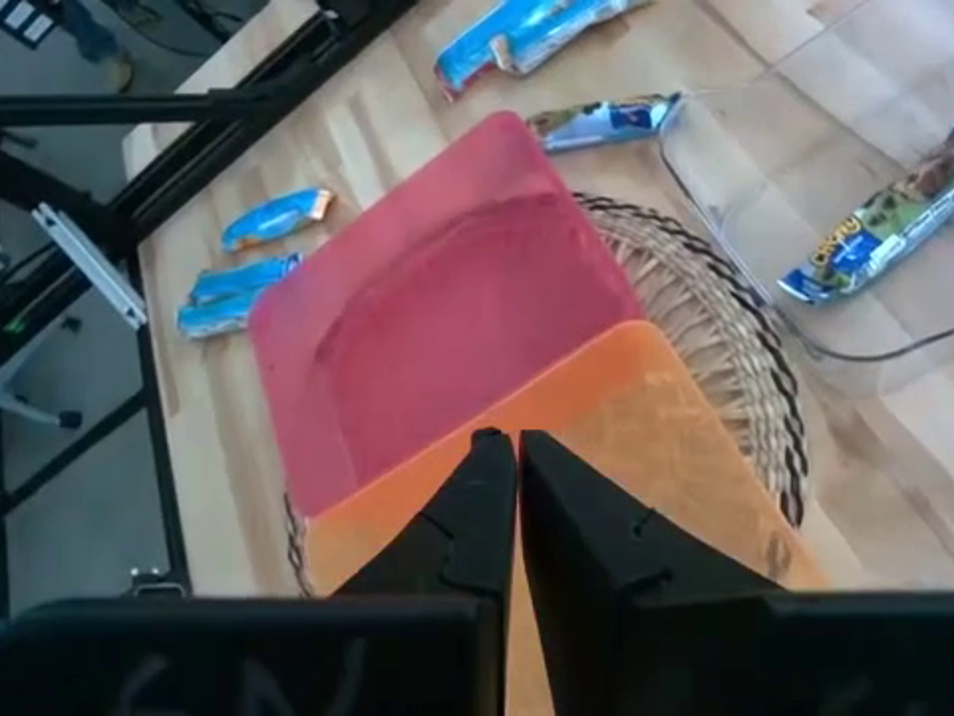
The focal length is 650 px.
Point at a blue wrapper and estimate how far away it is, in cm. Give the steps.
Location: (887, 229)
Edge pixels: (883, 192), (925, 240)
Span in pixels = √((925 − 883)² + (240 − 192)²) = 64 px
Actual span ≈ 3.4 cm
Distance from the camera = focal length × actual span / span in pixels = 650 × 3.4 / 64 = 34.5 cm
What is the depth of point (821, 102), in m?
0.407
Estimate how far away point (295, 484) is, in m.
0.422
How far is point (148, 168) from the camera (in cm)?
73.5
